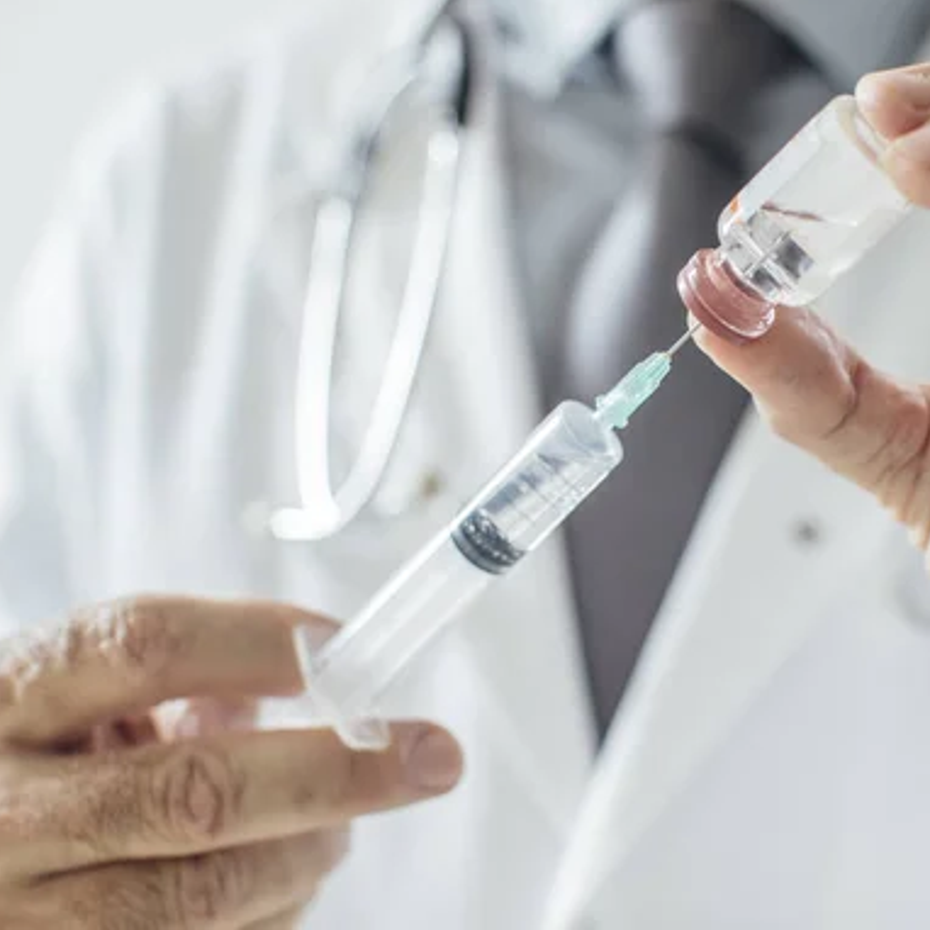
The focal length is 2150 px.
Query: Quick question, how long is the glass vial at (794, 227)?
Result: I'd put the glass vial at (794, 227) at 0.051 metres.
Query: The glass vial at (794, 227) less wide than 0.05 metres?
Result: Yep.
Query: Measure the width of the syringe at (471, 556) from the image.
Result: Around 0.016 metres, I'd say.
